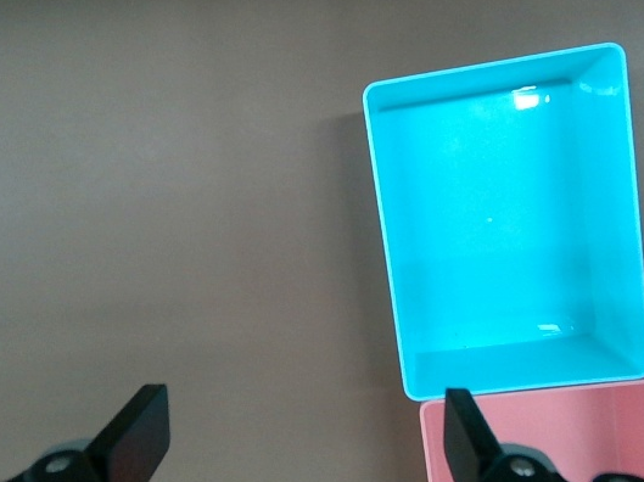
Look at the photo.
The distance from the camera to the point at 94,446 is 0.12 meters.
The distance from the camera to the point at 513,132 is 0.53 meters.
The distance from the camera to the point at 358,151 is 0.55 meters.
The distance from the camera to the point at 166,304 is 0.61 meters.
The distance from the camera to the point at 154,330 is 0.62 meters.
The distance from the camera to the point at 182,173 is 0.59 meters.
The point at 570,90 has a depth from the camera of 0.51 meters.
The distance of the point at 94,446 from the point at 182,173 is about 0.50 meters.
